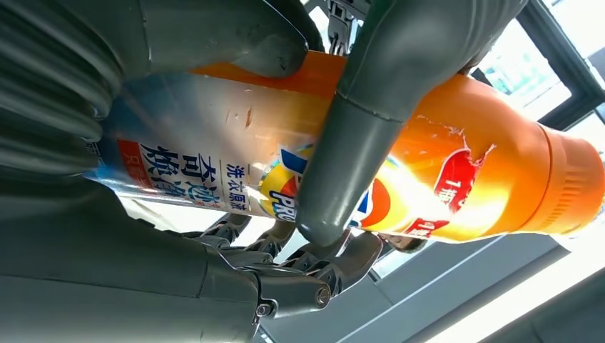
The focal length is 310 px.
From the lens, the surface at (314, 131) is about 108 millimetres away.
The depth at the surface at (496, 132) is 105 millimetres.
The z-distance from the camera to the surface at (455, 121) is 104 millimetres.
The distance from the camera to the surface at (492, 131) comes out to 105 millimetres.
